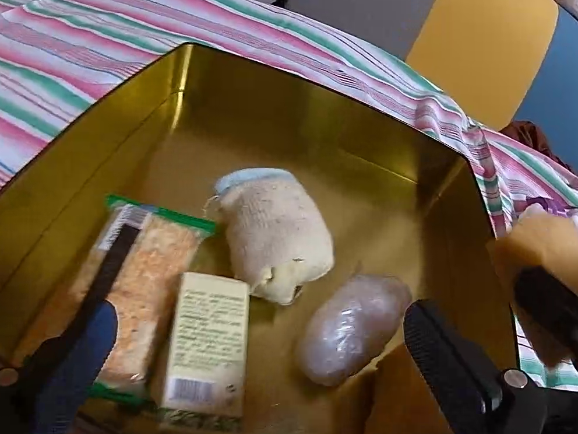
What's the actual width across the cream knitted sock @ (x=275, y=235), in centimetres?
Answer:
5.4 centimetres
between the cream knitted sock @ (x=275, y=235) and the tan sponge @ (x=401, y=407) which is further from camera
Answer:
the cream knitted sock
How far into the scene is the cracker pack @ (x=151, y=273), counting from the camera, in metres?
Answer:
0.157 metres
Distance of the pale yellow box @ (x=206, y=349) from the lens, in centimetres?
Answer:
12.9 centimetres
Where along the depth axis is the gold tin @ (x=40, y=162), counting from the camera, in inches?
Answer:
6.1 inches
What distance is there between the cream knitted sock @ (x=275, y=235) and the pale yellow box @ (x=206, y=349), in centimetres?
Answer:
6.6 centimetres
